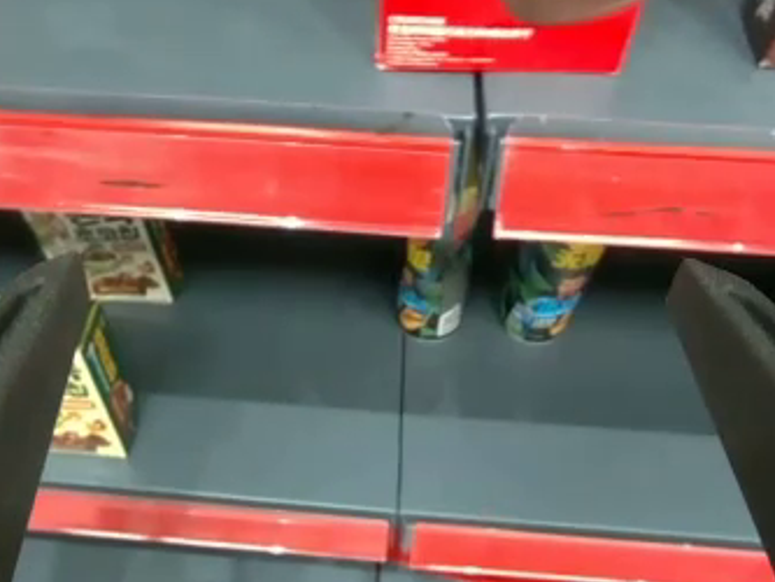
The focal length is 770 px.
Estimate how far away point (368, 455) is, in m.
0.673
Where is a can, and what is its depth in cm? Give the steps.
Location: (552, 268)
Edge pixels: (511, 269), (578, 301)
Size in pixels = √((578 − 511)² + (301 − 269)²) = 74 px
Actual size ≈ 6.7 cm
Distance from the camera = focal length × actual size ÷ size in pixels = 770 × 6.7 ÷ 74 = 69.7 cm
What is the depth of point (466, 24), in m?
0.295
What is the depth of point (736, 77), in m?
0.315
